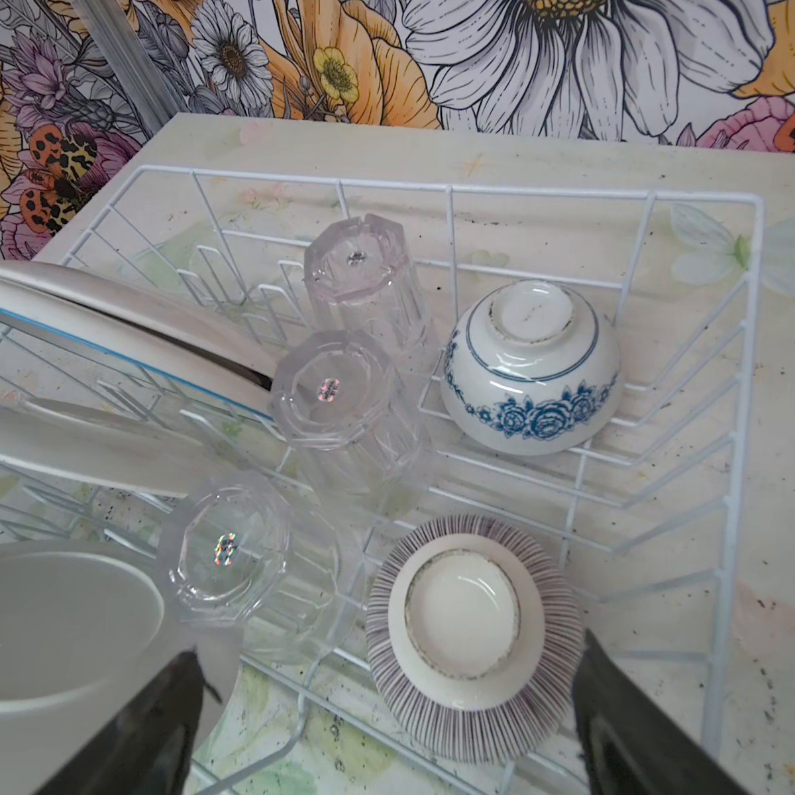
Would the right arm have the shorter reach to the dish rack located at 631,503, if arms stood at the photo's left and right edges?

yes

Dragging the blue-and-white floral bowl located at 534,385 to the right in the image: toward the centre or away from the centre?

away from the centre

